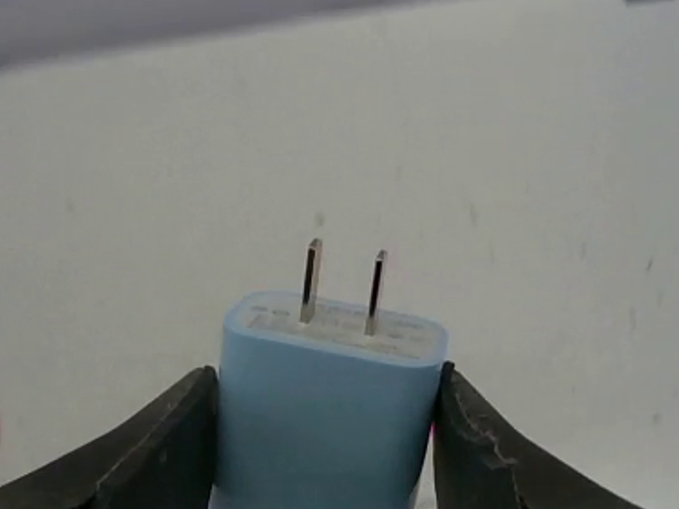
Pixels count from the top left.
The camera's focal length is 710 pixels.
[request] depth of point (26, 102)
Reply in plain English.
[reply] 645 mm.
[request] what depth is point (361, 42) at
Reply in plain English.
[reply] That's 627 mm.
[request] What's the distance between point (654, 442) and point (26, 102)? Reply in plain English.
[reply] Close to 578 mm.
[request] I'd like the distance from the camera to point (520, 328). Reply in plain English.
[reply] Looks like 465 mm.
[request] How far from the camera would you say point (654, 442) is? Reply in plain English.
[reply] I'd estimate 414 mm.
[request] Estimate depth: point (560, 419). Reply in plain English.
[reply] Its depth is about 429 mm.
